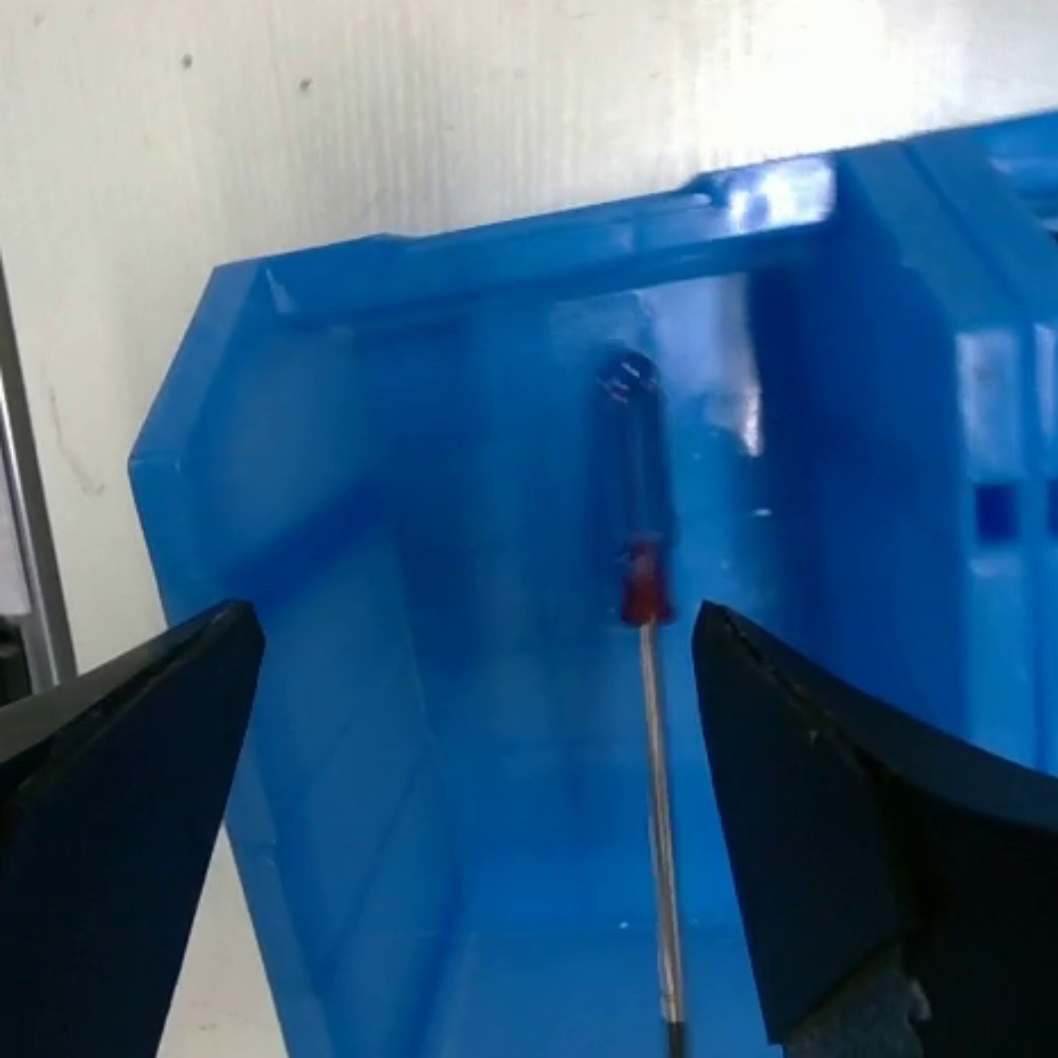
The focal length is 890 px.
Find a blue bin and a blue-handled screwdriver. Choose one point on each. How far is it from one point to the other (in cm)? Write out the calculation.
Blue bin: pixel (367, 456), depth ≈ 25.5 cm
Blue-handled screwdriver: pixel (640, 501), depth ≈ 25.8 cm
Difference across the image ≈ 7.9 cm
Depth difference = 25.8 − 25.5 = 0.3 cm
Distance = √(difference across the image² + depth difference²) = √(7.9² + 0.3²) = 7.9 cm
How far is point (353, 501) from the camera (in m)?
0.241
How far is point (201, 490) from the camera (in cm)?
16.4
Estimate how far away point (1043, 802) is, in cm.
7.0
